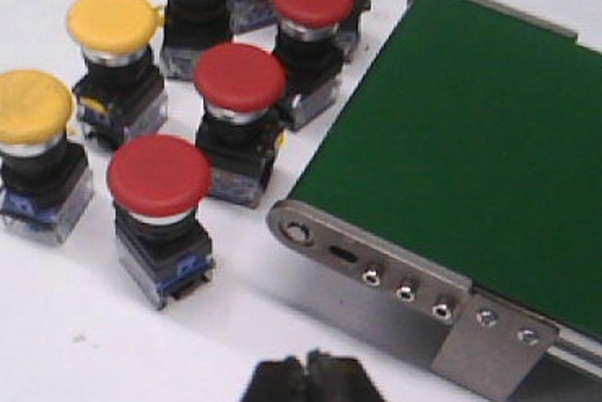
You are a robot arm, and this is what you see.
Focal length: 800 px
Input: Moving a pointer rightward across the image, is the yellow button near x=25, y=106 reached after the red button near x=158, y=176?
Output: No.
Input: Viewed upside down, would the yellow button near x=25, y=106 look higher in the photo than the red button near x=158, y=176?
Output: No.
Input: Which is nearer the left edge of the frame, the yellow button near x=25, y=106 or the red button near x=158, y=176?
Output: The yellow button.
Input: When a scanner sweeps this picture from top to bottom, does it reach the yellow button near x=25, y=106 later than the red button near x=158, y=176?
Output: No.
